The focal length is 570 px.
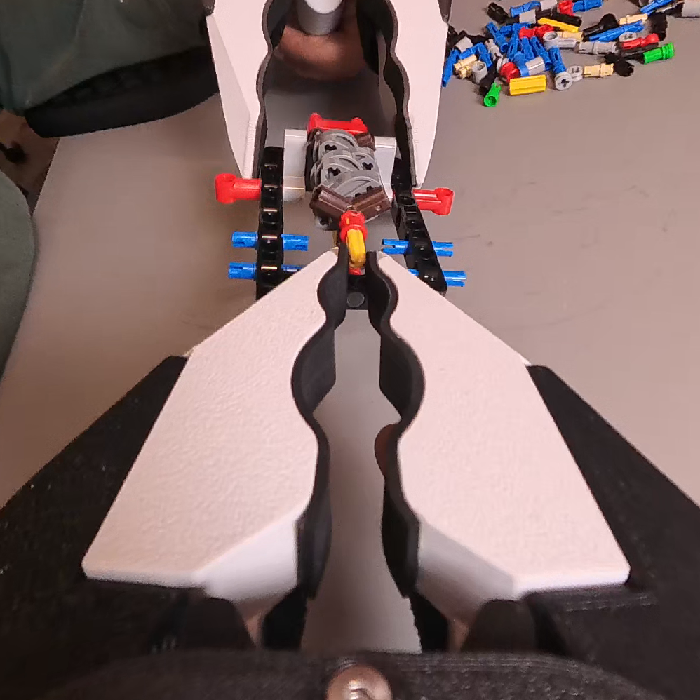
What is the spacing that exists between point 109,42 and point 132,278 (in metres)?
0.17

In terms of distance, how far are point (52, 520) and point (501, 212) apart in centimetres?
20.6

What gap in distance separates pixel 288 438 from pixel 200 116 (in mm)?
329

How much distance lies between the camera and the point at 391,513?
0.08m

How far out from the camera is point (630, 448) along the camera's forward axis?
0.262ft

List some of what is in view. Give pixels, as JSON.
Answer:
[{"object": "yellow axle", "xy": [354, 252]}]

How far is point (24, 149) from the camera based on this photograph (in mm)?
1434

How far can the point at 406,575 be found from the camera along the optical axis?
3.14 inches

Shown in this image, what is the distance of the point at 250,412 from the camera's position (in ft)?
0.28

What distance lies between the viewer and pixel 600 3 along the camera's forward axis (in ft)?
0.89

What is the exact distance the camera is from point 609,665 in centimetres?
5.8

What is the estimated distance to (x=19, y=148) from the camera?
144.3 centimetres

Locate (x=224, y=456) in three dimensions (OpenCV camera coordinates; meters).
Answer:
(-0.017, 0.014, 0.080)

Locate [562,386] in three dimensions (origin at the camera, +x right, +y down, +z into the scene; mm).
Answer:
(34, 6, 91)
